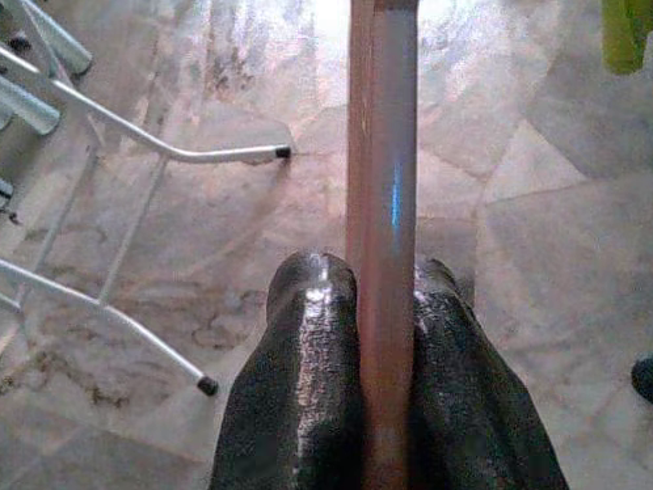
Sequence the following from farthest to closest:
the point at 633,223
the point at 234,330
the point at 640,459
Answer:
the point at 234,330 → the point at 633,223 → the point at 640,459

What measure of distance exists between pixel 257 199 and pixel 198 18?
0.689 m

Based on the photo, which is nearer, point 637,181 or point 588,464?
point 588,464

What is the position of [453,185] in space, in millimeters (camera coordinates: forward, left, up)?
(925, -219, 103)

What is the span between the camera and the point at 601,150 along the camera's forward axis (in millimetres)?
866

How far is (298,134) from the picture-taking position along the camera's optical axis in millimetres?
1114

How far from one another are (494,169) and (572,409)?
40.6 cm

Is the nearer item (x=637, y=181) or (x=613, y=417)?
(x=613, y=417)

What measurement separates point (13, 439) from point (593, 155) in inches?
45.71

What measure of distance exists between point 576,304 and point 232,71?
0.940m

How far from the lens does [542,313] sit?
0.776 m

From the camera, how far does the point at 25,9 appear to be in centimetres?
77.4

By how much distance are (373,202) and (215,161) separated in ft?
3.368

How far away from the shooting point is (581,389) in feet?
2.335

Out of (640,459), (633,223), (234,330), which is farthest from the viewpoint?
(234,330)

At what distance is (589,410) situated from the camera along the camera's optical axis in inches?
27.45

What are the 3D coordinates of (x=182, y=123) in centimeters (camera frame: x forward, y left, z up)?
(126.9, 34.2, 29.0)

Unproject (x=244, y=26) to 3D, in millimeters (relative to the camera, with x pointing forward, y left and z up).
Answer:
(1361, 210, 559)

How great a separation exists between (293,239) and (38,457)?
614 mm

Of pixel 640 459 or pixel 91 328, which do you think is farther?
pixel 91 328

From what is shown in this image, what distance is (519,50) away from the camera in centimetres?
100.7

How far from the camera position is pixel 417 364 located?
0.064 metres

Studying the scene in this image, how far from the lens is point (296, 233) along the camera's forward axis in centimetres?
99.4
